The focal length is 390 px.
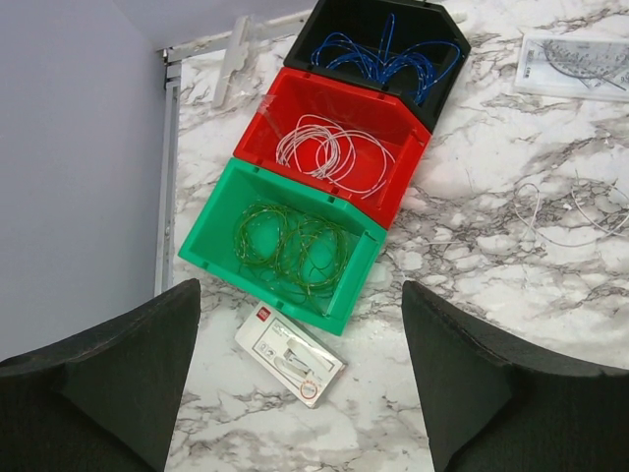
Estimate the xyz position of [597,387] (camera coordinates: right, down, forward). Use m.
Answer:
(0.033, 0.017, 0.045)

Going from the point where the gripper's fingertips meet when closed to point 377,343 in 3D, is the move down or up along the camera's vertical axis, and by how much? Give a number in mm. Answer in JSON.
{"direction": "down", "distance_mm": 91}

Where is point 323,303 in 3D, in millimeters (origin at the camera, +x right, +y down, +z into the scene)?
(7, 69, 425)

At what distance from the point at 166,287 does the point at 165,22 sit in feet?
1.281

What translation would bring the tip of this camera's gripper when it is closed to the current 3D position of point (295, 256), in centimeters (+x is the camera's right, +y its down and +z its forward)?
(-1.9, -0.1, 30.1)

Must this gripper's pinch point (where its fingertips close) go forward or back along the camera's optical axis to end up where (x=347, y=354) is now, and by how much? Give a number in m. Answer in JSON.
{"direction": "forward", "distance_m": 0.264}

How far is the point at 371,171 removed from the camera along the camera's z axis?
0.460 metres

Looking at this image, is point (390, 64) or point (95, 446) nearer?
point (95, 446)

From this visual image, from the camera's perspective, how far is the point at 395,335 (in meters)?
0.408

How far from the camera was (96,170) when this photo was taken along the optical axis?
45.2 centimetres

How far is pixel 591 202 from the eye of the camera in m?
0.402

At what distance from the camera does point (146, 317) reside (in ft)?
0.340

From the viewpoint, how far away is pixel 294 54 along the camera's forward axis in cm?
43.4

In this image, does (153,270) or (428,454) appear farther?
(153,270)

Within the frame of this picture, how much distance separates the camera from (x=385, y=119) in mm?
424

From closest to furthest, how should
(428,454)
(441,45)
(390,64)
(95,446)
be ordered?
(95,446) → (428,454) → (441,45) → (390,64)

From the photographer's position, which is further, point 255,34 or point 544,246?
point 255,34

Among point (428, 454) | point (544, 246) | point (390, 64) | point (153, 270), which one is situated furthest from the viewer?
point (153, 270)

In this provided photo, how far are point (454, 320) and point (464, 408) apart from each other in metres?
0.022

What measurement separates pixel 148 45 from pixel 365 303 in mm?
515

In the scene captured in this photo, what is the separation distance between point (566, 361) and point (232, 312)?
0.412m

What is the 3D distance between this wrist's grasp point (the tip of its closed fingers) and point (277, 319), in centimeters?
26.4

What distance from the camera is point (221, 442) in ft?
1.364

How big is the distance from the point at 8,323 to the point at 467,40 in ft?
1.782

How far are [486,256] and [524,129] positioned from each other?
0.516ft

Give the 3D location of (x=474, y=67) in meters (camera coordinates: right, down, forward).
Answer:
(0.193, -0.214, 0.472)

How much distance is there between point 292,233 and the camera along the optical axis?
0.455 metres
